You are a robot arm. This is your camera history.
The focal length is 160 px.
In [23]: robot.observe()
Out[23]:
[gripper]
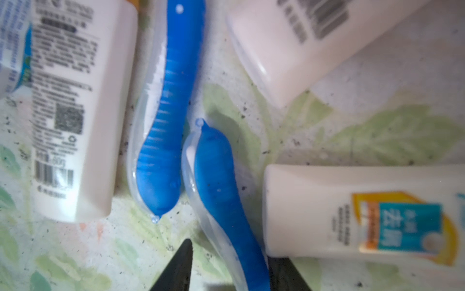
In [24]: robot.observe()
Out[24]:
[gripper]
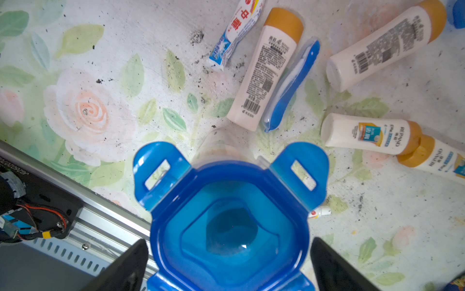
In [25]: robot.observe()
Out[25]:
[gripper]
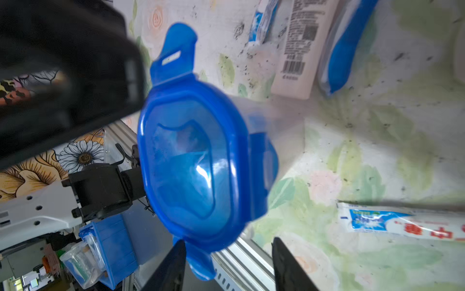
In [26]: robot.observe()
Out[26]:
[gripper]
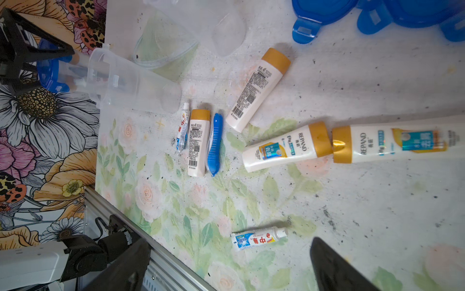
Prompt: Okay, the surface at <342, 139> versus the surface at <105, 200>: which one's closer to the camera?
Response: the surface at <342, 139>

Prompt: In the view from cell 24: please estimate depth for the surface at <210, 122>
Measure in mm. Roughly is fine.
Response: 215 mm

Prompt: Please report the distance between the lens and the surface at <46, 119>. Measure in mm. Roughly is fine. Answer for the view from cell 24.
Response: 208 mm

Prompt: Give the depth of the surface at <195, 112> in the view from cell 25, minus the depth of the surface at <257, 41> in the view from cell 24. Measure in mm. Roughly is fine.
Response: -123 mm

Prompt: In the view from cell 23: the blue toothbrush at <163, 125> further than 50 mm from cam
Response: yes

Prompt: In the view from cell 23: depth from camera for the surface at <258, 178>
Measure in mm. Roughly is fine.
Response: 91 mm

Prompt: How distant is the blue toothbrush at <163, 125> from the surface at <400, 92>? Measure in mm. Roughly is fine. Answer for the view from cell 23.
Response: 110 mm

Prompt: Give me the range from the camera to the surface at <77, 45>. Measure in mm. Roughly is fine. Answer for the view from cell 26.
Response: 519 mm

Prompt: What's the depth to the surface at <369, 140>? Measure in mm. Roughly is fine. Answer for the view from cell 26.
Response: 180 mm

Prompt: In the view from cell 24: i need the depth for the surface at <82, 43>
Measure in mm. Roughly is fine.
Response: 187 mm

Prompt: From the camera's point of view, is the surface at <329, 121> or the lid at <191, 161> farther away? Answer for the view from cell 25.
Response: the surface at <329, 121>

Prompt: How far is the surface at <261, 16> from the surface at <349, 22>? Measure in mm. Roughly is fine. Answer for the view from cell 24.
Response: 104 mm

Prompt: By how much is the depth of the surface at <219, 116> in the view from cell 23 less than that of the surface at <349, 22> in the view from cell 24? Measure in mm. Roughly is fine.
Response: 102 mm

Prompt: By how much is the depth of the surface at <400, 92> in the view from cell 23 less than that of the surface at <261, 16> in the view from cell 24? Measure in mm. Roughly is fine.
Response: 113 mm

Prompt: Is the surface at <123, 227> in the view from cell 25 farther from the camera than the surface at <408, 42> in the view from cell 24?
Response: yes

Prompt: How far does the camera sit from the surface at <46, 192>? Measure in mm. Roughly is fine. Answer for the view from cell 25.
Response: 234 mm

